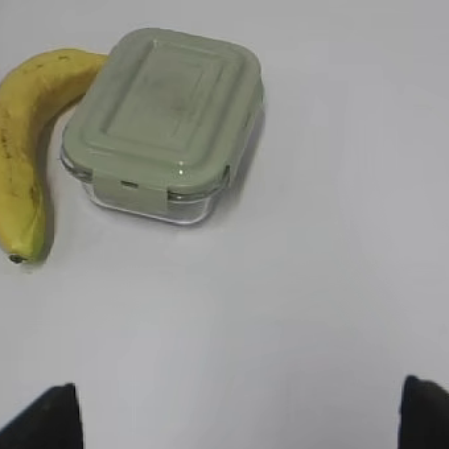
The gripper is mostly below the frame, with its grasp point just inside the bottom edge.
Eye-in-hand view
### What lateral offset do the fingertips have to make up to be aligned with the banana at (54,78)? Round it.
left 0.12 m

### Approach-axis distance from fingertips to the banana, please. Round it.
0.39 m

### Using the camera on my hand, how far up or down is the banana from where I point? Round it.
up 0.02 m

